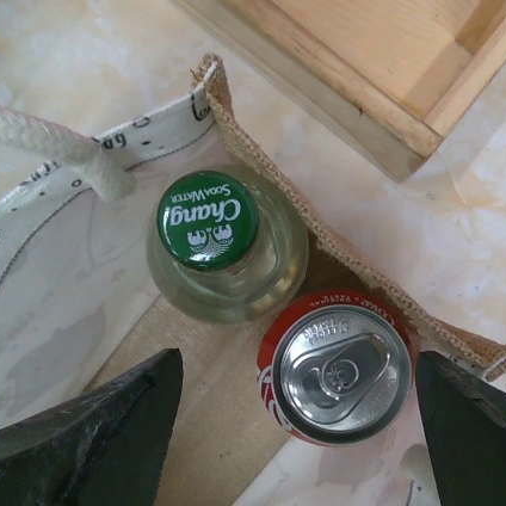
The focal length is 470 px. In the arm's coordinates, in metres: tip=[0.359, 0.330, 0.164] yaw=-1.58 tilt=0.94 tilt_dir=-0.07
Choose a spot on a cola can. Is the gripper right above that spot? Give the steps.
Cola can: pixel (337, 357)
Spot straight below the gripper: (294, 348)
Offset right in the picture ≈ 0.016 m
Offset up in the picture ≈ -0.003 m
Picture right, in the arm's axes = (cos(yaw), sin(yaw)) = (cos(-1.58), sin(-1.58)) = (-0.009, -1.000)
Picture up, in the arm's axes = (-sin(yaw), cos(yaw)) = (1.000, -0.009)
Move = offset right * picture right + offset up * picture up = 0.016 * (-0.009, -1.000) + (-0.003) * (1.000, -0.009) = (-0.003, -0.016) m
Target = tip + move = (0.359, 0.330) + (-0.003, -0.016) = (0.356, 0.314) m
Length of the move = sqrt((-0.003)^2 + (-0.016)^2) = 0.016 m
Lined up (within 0.02 m)? 0.016 < 0.02, so yes
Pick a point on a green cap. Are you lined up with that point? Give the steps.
Green cap: pixel (207, 211)
Spot straight below the gripper: (294, 348)
Offset right in the picture ≈ -0.027 m
Offset up in the picture ≈ 0.039 m
Picture right, in the arm's axes = (cos(yaw), sin(yaw)) = (cos(-1.58), sin(-1.58)) = (-0.009, -1.000)
Picture up, in the arm's axes = (-sin(yaw), cos(yaw)) = (1.000, -0.009)
Move = offset right * picture right + offset up * picture up = -0.027 * (-0.009, -1.000) + 0.039 * (1.000, -0.009) = (0.039, 0.027) m
Target = tip + move = (0.359, 0.330) + (0.039, 0.027) = (0.398, 0.357) m
Length of the move = sqrt(0.039^2 + 0.027^2) = 0.047 m
Lined up (within 0.02 m)? 0.047 >= 0.02, so no
